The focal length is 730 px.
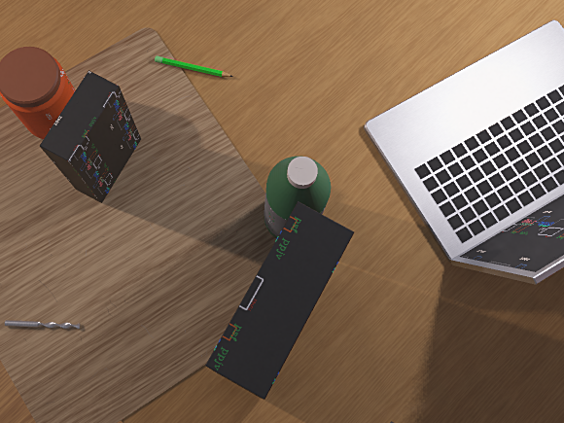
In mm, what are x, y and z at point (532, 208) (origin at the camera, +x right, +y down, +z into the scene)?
(316, -4, 916)

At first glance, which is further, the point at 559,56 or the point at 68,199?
the point at 559,56

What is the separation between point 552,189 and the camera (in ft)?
3.028

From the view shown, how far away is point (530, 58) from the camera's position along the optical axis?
3.174 ft

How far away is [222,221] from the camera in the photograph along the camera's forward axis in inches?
35.60

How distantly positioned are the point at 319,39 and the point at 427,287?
1.175ft

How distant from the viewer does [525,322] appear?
0.893 metres

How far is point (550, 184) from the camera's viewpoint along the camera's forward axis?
0.924 metres

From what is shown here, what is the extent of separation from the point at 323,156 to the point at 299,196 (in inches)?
7.71

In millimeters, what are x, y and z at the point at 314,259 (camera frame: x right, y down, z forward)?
(31, 45, 685)

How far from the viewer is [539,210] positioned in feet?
2.956

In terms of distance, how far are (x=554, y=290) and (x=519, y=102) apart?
24.7 centimetres

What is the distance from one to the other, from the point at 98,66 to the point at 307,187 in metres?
0.379

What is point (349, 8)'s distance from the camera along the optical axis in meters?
0.987

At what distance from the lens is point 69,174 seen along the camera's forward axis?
81.8cm

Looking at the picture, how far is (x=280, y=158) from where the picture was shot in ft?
3.052

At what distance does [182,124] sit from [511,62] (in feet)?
1.453

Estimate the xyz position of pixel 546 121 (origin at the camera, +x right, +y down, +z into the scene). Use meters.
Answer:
(0.346, -0.118, 0.946)

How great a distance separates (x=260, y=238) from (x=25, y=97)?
1.044 feet
